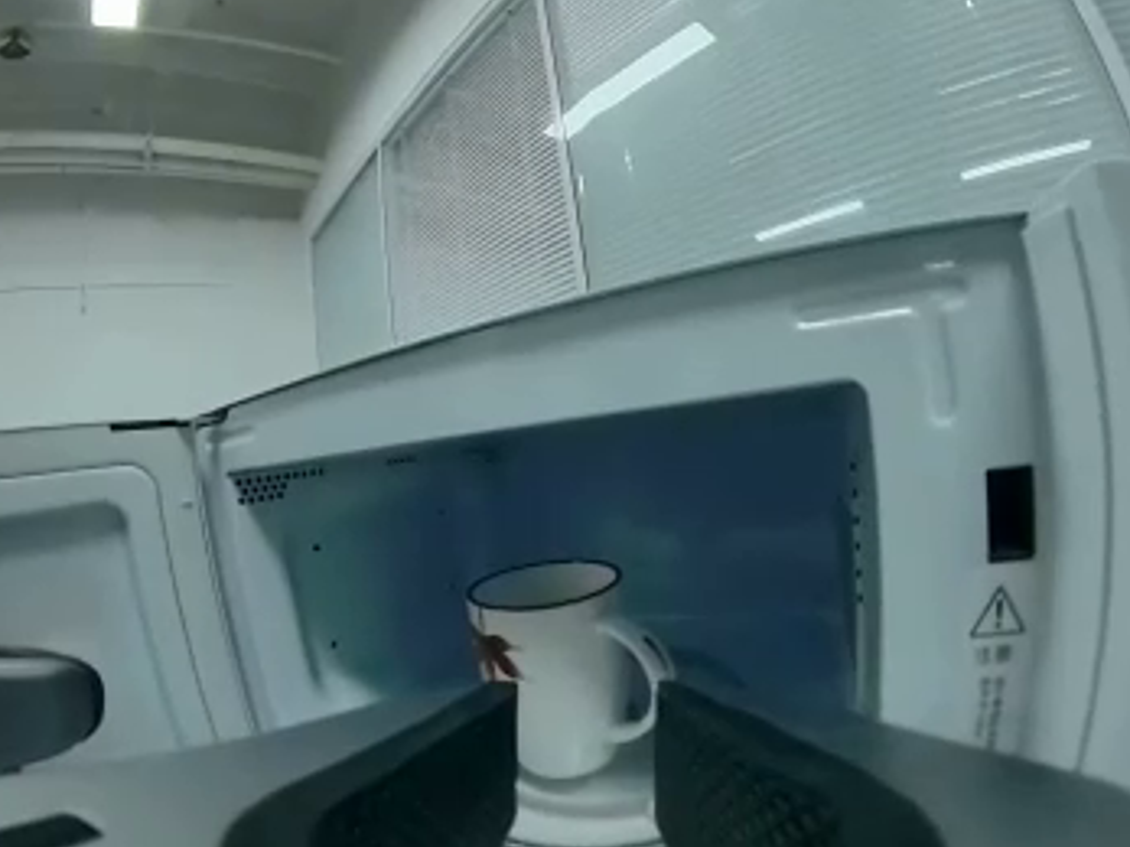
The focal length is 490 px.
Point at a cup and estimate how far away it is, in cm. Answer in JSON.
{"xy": [545, 620], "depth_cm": 20.1}
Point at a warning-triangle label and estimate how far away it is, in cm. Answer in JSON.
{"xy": [1001, 620], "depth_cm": 9.2}
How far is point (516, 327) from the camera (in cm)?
14.3
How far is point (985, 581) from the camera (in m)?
0.094
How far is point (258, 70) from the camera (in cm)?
210.6
